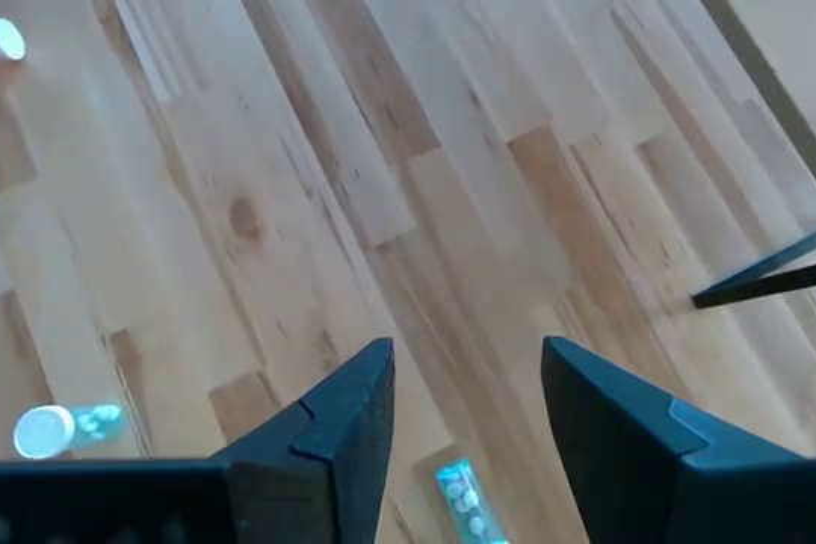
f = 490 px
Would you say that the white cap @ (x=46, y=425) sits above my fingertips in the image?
No.

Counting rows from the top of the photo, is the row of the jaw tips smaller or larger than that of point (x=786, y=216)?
The row number is larger for the jaw tips.

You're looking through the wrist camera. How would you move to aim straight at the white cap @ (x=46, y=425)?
I'd say 21.2 centimeters left and 10.9 centimeters down.

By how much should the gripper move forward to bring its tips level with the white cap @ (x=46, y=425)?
11.4 centimeters forward.

